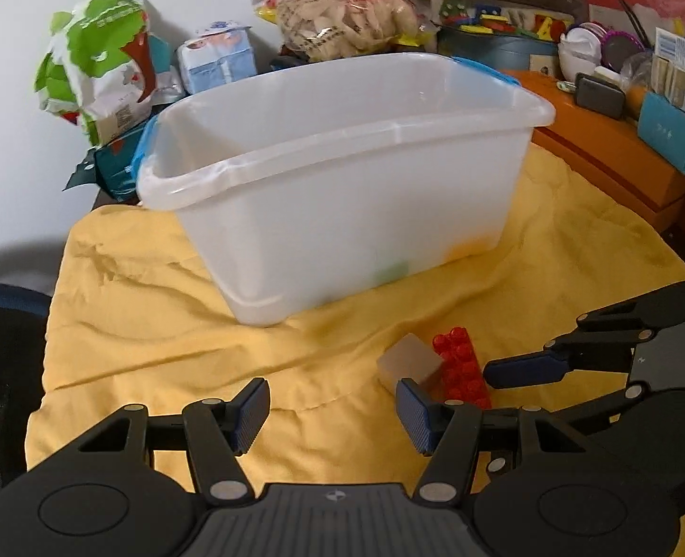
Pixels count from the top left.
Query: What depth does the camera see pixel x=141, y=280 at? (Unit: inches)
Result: Pixel x=141, y=280 sits about 11.8 inches away.
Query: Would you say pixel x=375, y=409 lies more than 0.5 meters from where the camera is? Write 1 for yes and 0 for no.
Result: 0
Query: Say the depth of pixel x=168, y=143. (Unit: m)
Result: Depth: 0.225 meters.
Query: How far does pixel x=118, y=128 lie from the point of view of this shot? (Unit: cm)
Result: Its depth is about 40.1 centimeters.
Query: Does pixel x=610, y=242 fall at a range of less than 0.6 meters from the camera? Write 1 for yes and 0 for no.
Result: 1
